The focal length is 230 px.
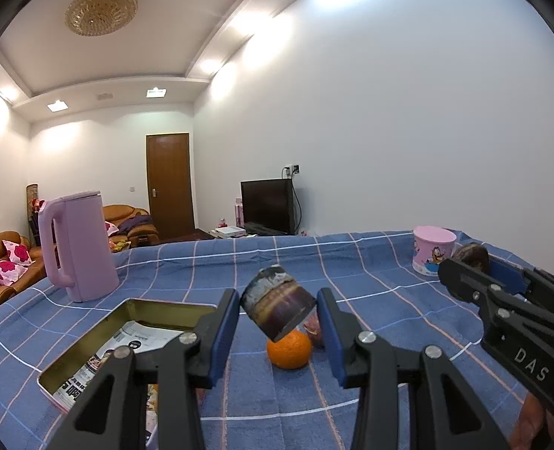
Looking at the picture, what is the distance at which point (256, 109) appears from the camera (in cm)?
216.3

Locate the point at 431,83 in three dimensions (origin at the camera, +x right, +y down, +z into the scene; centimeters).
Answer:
(78.6, -74.1, 80.1)

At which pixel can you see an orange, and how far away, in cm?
(290,349), 19.9 cm

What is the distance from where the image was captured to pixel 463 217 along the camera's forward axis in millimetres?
817

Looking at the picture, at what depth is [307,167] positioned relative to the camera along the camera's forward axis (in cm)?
170.6

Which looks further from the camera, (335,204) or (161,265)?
(335,204)

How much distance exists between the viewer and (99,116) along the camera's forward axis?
295.5cm

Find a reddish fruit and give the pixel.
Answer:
(314, 330)

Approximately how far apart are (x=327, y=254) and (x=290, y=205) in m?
1.29

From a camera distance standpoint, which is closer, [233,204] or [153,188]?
[233,204]

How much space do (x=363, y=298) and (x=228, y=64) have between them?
3389 millimetres

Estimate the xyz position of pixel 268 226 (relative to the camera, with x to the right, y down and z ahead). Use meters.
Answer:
(-0.072, 0.013, 1.990)

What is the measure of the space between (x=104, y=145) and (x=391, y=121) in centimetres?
442.0

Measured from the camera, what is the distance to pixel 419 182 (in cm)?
100.8

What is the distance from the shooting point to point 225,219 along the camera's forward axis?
3211 millimetres

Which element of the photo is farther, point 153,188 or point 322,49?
point 153,188

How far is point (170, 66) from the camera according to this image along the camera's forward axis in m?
2.59

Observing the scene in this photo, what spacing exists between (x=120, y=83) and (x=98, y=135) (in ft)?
3.83

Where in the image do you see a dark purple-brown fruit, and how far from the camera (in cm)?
(278, 308), 10.5 cm

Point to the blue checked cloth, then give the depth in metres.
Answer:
(359, 280), 0.405 metres

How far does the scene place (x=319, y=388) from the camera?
0.565ft
